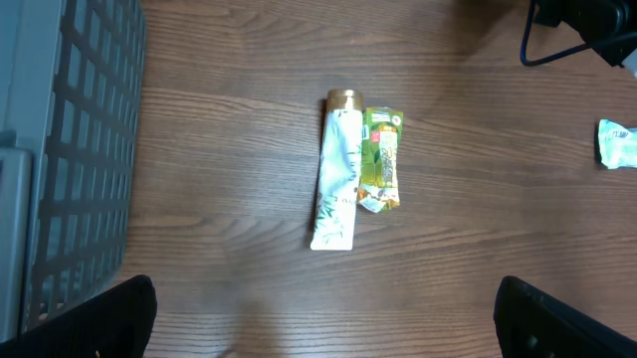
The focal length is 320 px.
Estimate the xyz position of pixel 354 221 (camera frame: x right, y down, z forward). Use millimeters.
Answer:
(45, 54, 423)

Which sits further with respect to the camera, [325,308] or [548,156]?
[548,156]

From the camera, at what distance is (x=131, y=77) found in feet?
1.127

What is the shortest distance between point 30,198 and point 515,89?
2.030 ft

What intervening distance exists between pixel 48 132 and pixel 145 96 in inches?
10.58

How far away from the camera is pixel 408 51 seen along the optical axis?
0.495 metres

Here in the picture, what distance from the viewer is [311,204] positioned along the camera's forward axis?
447 mm

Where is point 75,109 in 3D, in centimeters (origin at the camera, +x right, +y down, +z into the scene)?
(-16.0, -4.6, 20.8)

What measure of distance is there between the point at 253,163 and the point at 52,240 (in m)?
0.260

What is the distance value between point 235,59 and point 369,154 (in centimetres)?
22.3

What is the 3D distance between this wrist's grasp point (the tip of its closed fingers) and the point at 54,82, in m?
0.181

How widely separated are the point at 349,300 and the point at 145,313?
1.284ft

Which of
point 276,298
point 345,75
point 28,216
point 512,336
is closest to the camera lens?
point 512,336

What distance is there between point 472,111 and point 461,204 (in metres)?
0.149

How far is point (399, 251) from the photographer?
1.541ft

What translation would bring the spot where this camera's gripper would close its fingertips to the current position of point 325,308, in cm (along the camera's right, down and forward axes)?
(0.9, 14.2, 34.6)

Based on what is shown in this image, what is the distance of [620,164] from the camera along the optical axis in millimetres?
552

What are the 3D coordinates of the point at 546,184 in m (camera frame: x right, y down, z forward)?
(0.377, 0.007, 0.532)

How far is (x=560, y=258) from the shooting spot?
1.733ft

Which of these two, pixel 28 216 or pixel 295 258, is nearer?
pixel 28 216

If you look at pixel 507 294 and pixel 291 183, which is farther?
pixel 291 183

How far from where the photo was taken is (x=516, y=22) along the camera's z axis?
0.542 metres

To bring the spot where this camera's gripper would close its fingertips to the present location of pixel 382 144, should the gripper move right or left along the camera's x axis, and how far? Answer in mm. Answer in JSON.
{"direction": "right", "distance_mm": 83}

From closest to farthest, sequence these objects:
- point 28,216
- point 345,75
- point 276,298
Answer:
point 28,216, point 276,298, point 345,75

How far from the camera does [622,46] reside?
0.964 ft

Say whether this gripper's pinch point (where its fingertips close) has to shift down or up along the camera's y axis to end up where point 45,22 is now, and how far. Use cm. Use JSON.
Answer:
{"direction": "up", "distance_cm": 11.7}

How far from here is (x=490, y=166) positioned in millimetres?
512
